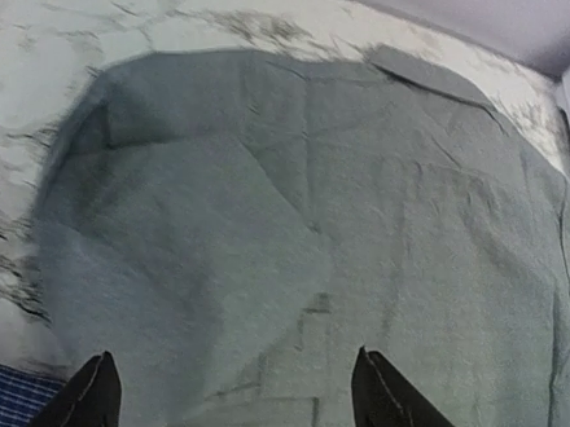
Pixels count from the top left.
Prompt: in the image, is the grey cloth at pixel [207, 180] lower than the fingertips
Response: No.

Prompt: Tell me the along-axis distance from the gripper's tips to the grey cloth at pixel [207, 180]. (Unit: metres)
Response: Counting only the direction the gripper points, the grey cloth at pixel [207, 180] is ahead of the jaw tips by 0.155 metres.

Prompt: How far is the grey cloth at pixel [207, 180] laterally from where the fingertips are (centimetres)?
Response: Relative to the jaws, the side-to-side position of the grey cloth at pixel [207, 180] is 1.5 centimetres to the left.

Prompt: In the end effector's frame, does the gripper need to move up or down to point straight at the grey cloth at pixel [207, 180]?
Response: In gripper coordinates, pointing straight at the grey cloth at pixel [207, 180] requires the gripper to move down.

